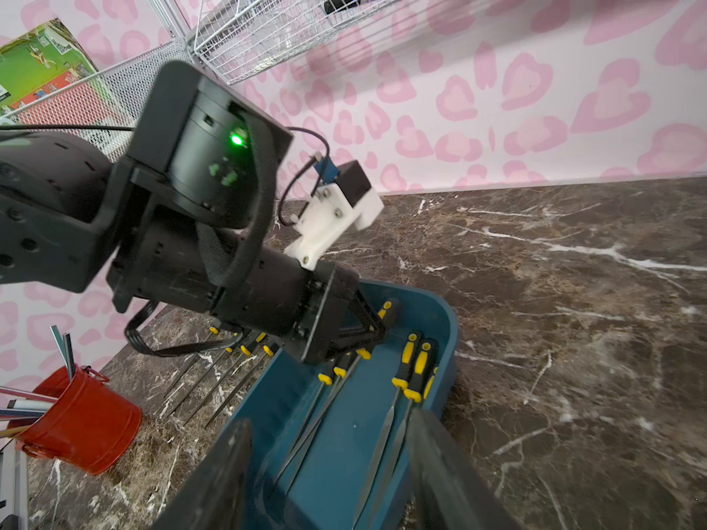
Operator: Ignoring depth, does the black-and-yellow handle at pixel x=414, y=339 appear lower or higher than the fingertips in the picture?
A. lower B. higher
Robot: B
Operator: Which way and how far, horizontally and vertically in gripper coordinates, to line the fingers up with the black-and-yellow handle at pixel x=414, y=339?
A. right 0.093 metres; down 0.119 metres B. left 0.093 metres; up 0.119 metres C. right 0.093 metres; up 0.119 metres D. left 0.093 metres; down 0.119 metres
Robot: A
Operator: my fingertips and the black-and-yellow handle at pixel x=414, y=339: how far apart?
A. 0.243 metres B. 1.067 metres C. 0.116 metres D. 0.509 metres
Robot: A
